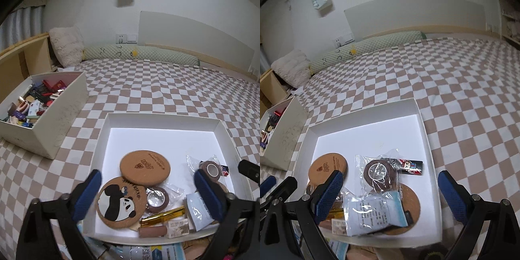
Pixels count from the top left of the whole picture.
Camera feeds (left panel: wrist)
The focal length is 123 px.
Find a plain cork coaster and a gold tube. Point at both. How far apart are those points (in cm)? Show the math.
Plain cork coaster: at (145, 167), depth ≈ 22.3 cm
Gold tube: at (163, 215), depth ≈ 16.8 cm
Offset across the image ≈ 7.6 cm
Depth offset = 22.3 − 16.8 = 5.5 cm
Straight-line distance = √(offset across the image² + depth offset²) = √(7.6² + 5.5²) = 9.4 cm
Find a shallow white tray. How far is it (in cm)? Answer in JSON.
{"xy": [162, 122], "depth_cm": 31.6}
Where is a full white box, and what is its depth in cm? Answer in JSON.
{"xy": [54, 124], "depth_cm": 22.5}
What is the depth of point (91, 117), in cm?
34.7
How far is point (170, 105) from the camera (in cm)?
40.0
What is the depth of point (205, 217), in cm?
15.5
